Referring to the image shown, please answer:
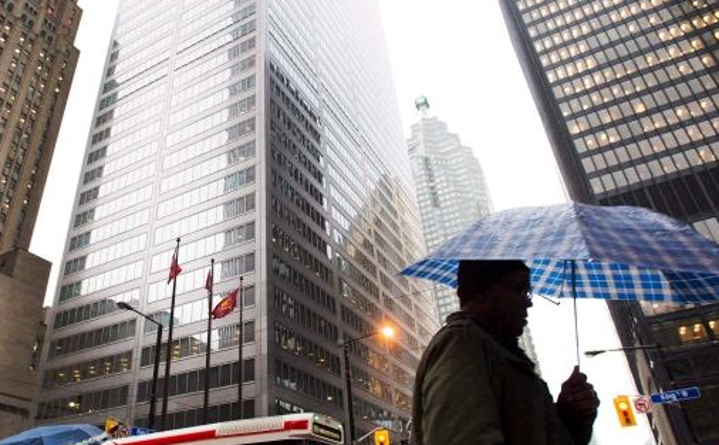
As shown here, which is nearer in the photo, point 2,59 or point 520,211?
point 520,211

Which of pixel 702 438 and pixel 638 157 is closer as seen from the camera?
pixel 702 438

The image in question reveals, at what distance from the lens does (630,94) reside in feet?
278

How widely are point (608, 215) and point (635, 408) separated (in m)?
24.6

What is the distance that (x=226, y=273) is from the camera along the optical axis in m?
61.9

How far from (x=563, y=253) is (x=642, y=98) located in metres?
91.8

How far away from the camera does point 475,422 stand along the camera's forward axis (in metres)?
2.40

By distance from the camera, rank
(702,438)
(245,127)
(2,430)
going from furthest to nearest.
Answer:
(245,127) → (702,438) → (2,430)

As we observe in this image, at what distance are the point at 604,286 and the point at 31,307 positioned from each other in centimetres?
6812

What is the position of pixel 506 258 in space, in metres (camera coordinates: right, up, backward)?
(0.79, -0.19, -3.05)

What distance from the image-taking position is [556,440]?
2742 mm

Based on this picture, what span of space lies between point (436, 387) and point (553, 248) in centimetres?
128

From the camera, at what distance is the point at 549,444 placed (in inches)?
108

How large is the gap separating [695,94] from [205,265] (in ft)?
237

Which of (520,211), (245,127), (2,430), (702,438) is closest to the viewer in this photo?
(520,211)

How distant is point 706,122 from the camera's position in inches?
3105

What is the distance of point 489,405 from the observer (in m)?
2.48

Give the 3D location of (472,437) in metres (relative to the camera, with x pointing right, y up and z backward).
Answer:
(0.46, -0.91, -2.35)

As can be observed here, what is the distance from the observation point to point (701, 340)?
213 feet

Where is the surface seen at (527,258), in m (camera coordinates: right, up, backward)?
(0.93, -0.20, -3.14)

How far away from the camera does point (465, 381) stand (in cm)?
254

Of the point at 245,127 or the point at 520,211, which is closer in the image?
the point at 520,211

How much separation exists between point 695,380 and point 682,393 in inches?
1863
